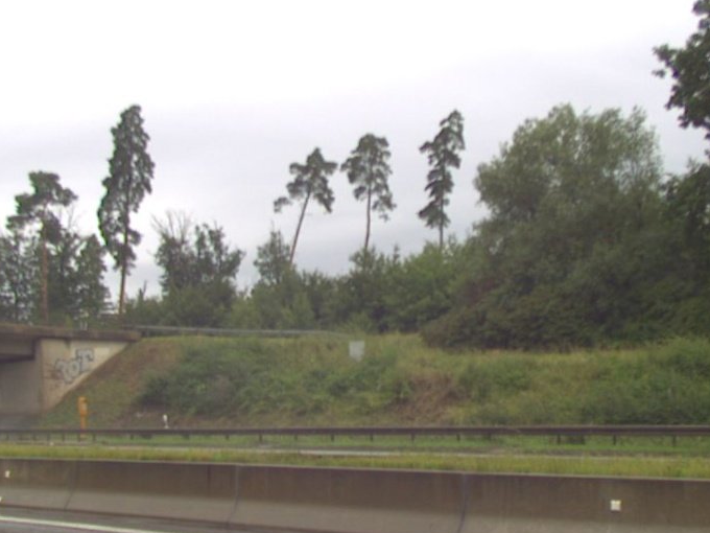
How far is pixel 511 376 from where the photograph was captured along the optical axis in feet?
138

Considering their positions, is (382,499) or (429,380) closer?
(382,499)

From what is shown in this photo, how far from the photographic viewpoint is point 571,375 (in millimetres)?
40836

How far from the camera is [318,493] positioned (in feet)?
41.1

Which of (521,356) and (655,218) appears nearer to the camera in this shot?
(521,356)

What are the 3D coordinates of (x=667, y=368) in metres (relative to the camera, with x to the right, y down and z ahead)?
(11.27, 3.61, 38.14)

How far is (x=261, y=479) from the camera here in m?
13.1

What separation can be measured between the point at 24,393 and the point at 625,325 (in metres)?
33.5

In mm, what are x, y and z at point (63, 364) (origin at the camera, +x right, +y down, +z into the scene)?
(-16898, 5451, 59325)

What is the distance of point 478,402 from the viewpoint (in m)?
42.7

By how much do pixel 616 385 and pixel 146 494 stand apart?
89.5 ft

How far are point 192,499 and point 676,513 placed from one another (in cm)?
663

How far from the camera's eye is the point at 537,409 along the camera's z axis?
40.0m

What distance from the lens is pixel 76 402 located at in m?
58.0

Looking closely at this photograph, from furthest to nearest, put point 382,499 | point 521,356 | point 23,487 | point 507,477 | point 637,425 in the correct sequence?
point 521,356
point 637,425
point 23,487
point 382,499
point 507,477

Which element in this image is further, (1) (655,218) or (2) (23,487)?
(1) (655,218)

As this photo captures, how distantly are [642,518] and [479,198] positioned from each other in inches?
2045

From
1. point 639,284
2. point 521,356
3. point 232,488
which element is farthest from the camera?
point 639,284

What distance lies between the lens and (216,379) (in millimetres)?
53085

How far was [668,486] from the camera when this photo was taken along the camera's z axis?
994 cm

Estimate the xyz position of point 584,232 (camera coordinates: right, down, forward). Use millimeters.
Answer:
(11376, -1517, 53229)

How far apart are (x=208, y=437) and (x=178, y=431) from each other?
23.7 feet

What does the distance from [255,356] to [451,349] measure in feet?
33.8
